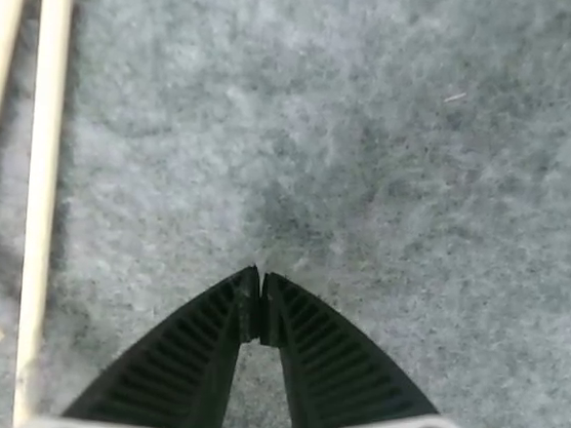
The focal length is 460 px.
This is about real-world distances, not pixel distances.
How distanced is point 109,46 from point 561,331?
14.5 centimetres

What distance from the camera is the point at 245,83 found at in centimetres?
11.1

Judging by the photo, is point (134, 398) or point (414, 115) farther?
point (414, 115)

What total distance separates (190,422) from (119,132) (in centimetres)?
7.1

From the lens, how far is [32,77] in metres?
0.11

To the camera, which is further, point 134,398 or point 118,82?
point 118,82

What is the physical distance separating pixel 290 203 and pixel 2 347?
9.6cm

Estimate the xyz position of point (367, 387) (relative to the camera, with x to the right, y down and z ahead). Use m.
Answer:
(0.015, 0.032, 0.086)

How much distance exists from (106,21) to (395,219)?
8.5cm

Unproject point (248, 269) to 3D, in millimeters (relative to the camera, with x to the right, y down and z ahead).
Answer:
(-10, 15, 125)

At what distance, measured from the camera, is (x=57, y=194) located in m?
0.12

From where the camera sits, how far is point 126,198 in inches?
4.79

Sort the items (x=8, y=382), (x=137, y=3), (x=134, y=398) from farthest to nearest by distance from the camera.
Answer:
(x=8, y=382) → (x=137, y=3) → (x=134, y=398)

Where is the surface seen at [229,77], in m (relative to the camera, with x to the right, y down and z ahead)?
(-0.014, -0.033, 0.111)

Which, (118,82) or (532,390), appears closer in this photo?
(118,82)

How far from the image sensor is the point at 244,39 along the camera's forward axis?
10.8 cm

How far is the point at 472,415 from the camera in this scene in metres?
0.15

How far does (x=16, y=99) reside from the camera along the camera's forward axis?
0.11 m

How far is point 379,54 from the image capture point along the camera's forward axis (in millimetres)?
109

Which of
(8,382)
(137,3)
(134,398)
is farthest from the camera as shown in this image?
(8,382)

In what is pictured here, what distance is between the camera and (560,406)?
5.73 inches
